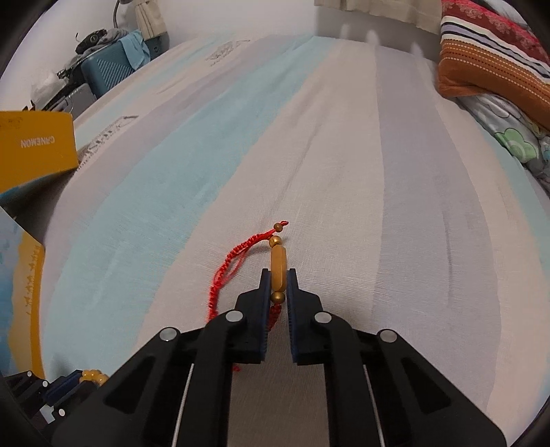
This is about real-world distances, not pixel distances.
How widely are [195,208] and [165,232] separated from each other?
3.5 cm

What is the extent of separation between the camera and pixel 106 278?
0.14 metres

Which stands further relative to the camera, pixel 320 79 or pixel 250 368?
pixel 320 79

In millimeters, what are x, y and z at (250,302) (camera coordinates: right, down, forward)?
(-13, 35, 90)

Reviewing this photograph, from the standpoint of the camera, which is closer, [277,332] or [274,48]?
[277,332]

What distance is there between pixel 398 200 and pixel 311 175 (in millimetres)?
88

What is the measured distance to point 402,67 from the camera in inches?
17.34

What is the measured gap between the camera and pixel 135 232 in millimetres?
166

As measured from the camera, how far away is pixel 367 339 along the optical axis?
7.0 centimetres

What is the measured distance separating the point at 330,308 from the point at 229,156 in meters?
0.18

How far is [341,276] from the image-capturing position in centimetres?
14.0

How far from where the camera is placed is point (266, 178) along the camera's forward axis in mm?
198

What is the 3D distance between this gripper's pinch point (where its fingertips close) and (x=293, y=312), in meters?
0.04

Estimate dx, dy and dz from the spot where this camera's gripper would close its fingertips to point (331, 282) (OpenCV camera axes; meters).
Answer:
(0.033, 0.003, 0.009)

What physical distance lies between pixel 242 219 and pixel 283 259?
6.0 centimetres

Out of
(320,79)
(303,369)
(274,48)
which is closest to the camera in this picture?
(303,369)

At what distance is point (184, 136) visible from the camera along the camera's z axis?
0.26m

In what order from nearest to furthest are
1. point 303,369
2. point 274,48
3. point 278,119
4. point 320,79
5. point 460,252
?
point 303,369 → point 460,252 → point 278,119 → point 320,79 → point 274,48

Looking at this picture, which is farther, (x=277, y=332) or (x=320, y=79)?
(x=320, y=79)

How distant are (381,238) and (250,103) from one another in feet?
0.93

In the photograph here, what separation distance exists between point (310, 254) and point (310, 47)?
2.383 ft

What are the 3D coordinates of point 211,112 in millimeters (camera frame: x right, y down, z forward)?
(-110, -178, 292)

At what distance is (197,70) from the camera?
0.49 metres

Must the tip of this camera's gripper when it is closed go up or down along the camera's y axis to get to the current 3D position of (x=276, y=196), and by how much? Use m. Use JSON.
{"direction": "up", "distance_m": 0.061}

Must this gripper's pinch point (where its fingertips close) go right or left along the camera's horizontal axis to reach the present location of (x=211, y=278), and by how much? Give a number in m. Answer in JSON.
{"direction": "left", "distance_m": 0.050}

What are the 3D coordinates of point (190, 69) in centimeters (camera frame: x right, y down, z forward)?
(-29.5, -50.5, 50.7)

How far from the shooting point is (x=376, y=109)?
0.960ft
